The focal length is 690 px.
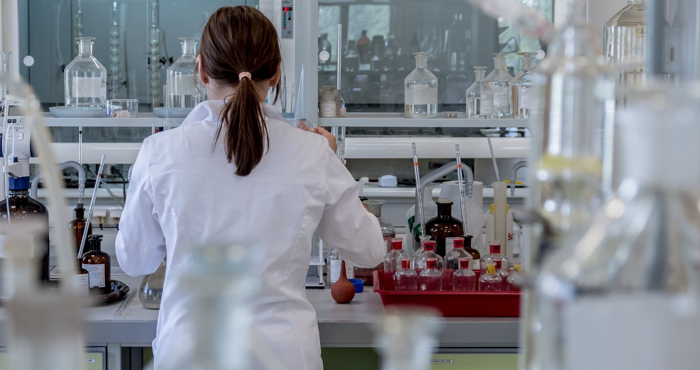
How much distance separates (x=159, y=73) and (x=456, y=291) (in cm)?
281

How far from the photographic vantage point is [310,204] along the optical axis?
5.10 ft

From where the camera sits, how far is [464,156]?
12.6 feet

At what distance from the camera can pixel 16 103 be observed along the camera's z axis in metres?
2.17

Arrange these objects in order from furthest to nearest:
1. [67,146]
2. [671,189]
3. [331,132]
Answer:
[67,146] → [331,132] → [671,189]

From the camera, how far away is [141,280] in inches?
92.4

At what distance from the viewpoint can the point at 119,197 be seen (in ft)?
13.5

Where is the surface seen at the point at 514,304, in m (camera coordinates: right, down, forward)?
(0.47, 0.34, 1.96)

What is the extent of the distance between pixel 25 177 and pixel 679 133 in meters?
2.07

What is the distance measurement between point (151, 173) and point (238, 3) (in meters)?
2.88

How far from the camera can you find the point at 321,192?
1.58 m

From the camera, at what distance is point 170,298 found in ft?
5.15

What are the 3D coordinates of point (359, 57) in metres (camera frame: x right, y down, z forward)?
(0.06, -0.79, 4.30)

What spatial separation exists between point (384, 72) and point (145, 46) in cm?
145

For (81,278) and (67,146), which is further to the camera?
(67,146)

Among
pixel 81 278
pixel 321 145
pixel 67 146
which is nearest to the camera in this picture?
pixel 321 145

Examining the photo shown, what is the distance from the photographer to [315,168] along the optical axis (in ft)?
5.17

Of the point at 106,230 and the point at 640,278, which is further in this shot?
the point at 106,230

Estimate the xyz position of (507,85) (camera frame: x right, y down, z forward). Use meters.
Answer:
(0.54, -0.34, 2.39)

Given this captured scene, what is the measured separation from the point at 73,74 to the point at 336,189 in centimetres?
121

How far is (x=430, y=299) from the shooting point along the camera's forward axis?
1971mm

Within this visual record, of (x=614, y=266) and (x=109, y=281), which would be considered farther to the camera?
(x=109, y=281)

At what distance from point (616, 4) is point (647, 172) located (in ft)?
10.3
